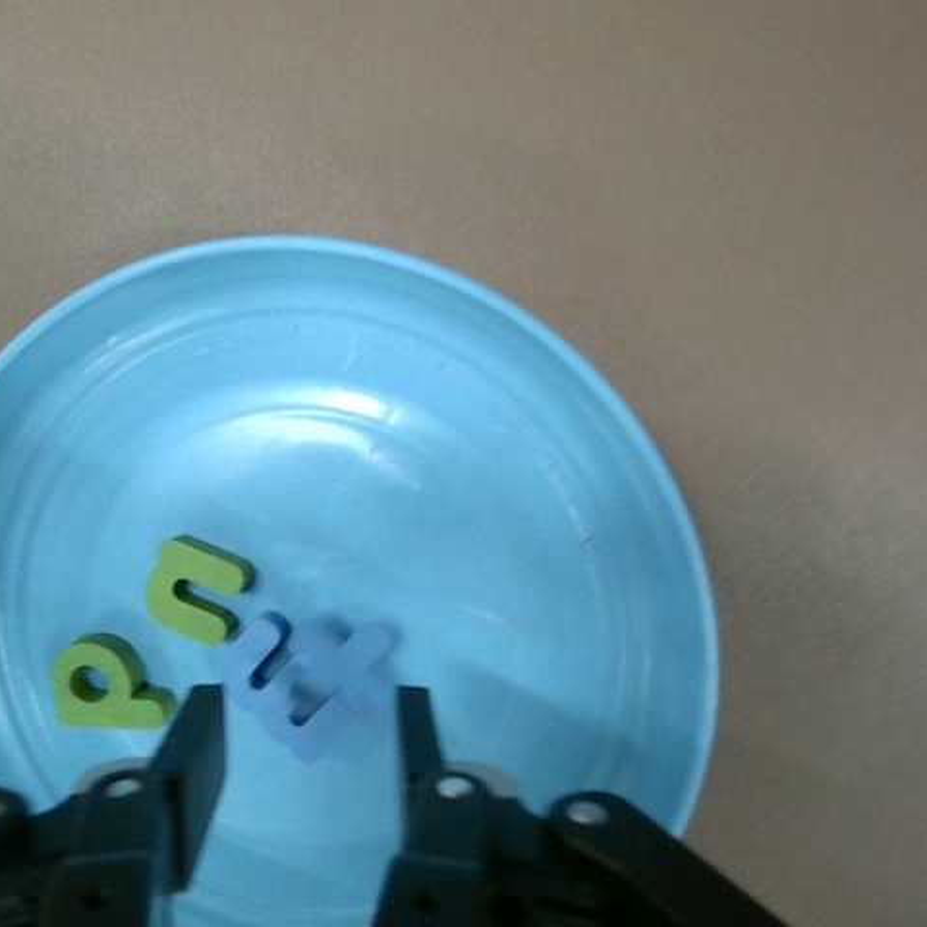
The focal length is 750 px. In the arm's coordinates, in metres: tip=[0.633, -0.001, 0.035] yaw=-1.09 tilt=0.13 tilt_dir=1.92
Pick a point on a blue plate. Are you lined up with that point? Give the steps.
Blue plate: at (503, 445)
Spot straight below the gripper: (329, 704)
Gap right in the image: about 0.044 m
Gap up in the image: about 0.066 m
Image right, in the arm's axes = (cos(yaw), sin(yaw)) = (cos(-1.09), sin(-1.09)) = (0.462, -0.887)
Image up, in the arm's axes = (-sin(yaw), cos(yaw)) = (0.887, 0.462)
Move = gap right * image right + gap up * image up = 0.044 * (0.462, -0.887) + 0.066 * (0.887, 0.462) = (0.079, -0.009) m
Target = tip + move = (0.633, -0.001) + (0.079, -0.009) = (0.712, -0.010) m
Length of the move = sqrt(0.079^2 + (-0.009)^2) = 0.080 m
Lined up (within 0.02 m)? 0.080 >= 0.02, so no
